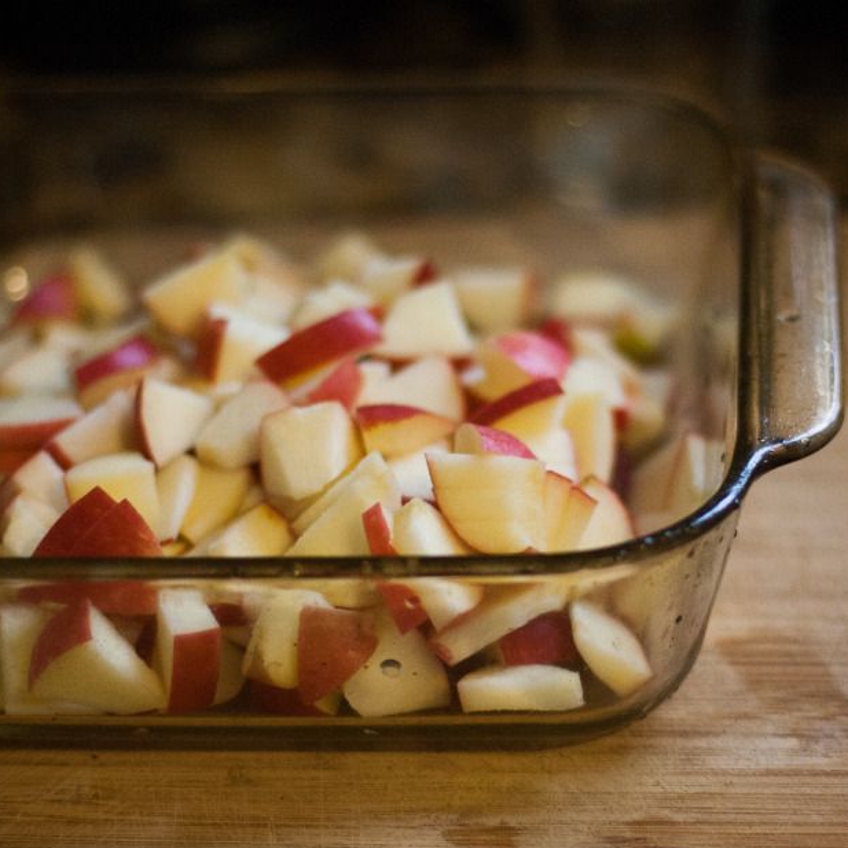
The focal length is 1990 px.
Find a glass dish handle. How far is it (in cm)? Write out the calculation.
Position in the image: (792, 318)
Opposite edges: (789, 461), (792, 164)
Span in pixels = sqrt((792 - 789)**2 + (461 - 164)**2) = 297 px
Actual span ~ 7.9 cm
Depth = focal length * actual span / span in pixels = 1990 * 7.9 / 297 = 52.9 cm
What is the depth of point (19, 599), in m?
0.471
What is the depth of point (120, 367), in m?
0.572
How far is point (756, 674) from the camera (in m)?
0.525
